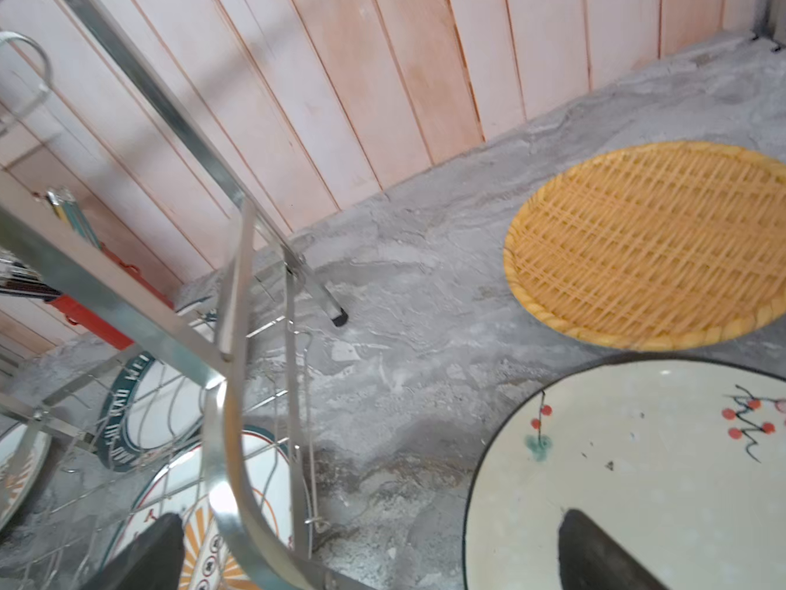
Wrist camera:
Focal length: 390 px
Toward the cream floral plate seen at (768,497) in the image: is the yellow woven disc moved up or down?
=> down
In the camera image, which side of the hand is the yellow woven disc on: right or left?
=> right
Which way should the gripper move sideways to line up with the cream floral plate seen at (768,497), left or right?
=> right
Relative to the cream floral plate seen at (768,497), is the yellow woven disc farther from or closer to the camera?
=> farther
